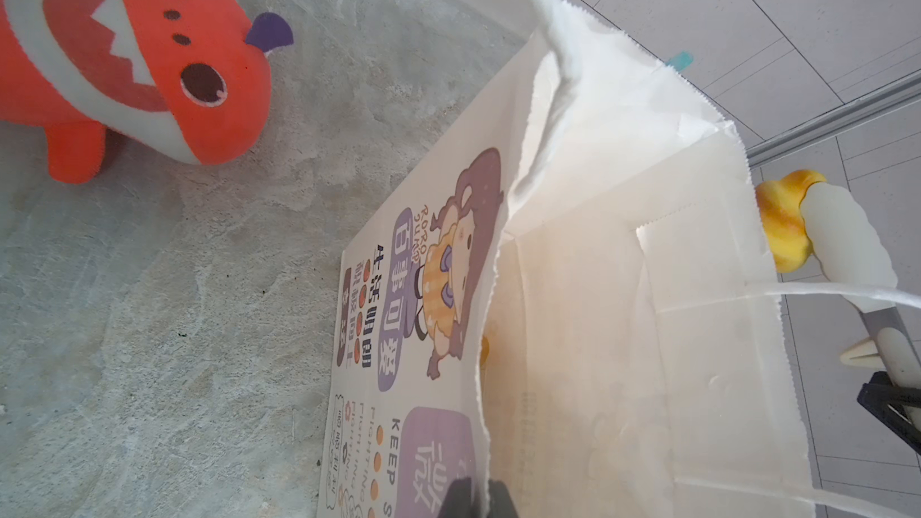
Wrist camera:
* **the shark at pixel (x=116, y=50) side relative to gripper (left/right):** Left
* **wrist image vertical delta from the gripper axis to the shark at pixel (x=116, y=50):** Up by 96 millimetres
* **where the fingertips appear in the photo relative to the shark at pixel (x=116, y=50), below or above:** Below
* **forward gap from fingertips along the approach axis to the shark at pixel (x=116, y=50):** 176 millimetres
